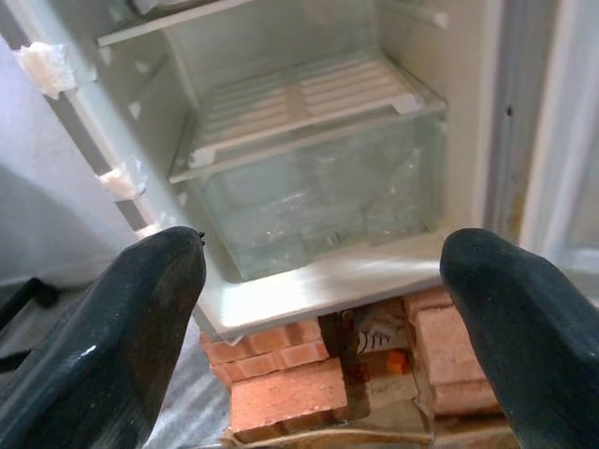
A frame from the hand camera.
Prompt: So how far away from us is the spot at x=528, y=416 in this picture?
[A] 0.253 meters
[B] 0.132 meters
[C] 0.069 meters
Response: [C]

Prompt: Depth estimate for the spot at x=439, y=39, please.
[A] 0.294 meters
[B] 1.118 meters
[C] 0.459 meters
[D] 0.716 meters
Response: [C]

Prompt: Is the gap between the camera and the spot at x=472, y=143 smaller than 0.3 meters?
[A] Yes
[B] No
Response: [B]

